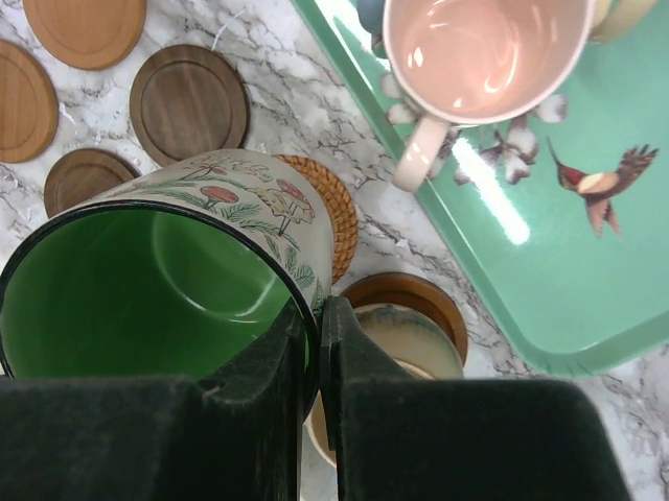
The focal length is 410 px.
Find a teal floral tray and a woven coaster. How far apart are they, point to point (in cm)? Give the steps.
Teal floral tray: at (558, 235), depth ≈ 27.9 cm
Woven coaster: at (328, 185), depth ≈ 29.2 cm
Gap across the image ≈ 16.1 cm
Depth gap = 29.2 - 27.9 = 1.3 cm
Distance = √(gap across the image² + depth gap²) = √(16.1² + 1.3²) = 16.2 cm
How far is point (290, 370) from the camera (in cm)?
8.2
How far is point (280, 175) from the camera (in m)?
0.16
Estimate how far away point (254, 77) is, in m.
0.28
